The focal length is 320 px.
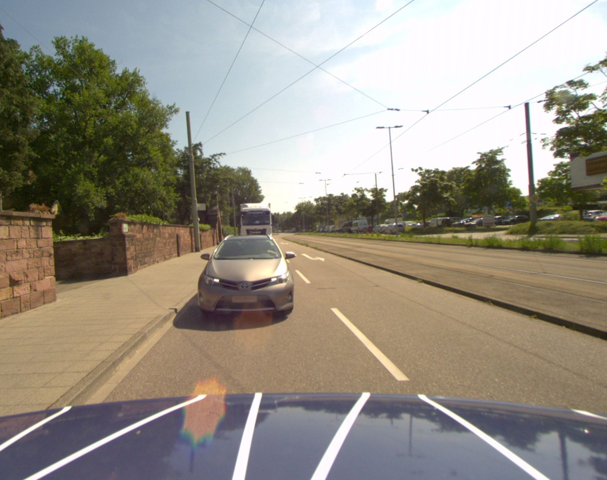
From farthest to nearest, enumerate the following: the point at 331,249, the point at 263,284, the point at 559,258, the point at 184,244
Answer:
the point at 331,249, the point at 184,244, the point at 559,258, the point at 263,284

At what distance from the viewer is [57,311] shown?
6.23 metres

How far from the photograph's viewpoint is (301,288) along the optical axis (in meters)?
9.04

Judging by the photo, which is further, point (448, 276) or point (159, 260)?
point (159, 260)

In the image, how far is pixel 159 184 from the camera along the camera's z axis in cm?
2776

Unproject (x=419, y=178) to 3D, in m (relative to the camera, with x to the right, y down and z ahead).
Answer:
(15.77, -8.69, 47.75)

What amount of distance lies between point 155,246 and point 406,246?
633 inches

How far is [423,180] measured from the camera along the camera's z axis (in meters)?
45.8

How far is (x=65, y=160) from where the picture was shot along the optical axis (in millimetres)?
22182

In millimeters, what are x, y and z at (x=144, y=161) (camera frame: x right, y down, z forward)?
(-17960, -8811, 33166)

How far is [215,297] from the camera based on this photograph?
201 inches

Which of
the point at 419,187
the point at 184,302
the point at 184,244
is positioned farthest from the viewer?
the point at 419,187

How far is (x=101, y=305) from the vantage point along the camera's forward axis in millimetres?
6809

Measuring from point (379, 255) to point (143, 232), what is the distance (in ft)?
39.1

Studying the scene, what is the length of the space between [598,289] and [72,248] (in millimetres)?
15180

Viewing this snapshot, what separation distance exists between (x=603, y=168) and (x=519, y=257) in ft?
76.6

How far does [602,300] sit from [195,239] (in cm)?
2089

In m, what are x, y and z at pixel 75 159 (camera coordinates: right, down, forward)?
(-18.26, -6.41, 22.89)

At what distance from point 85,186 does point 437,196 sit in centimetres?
4019

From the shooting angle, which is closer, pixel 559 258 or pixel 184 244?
pixel 559 258

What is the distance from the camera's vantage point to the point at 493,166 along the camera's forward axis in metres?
42.1

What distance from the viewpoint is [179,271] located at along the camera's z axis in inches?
498

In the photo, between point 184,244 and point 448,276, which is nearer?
point 448,276
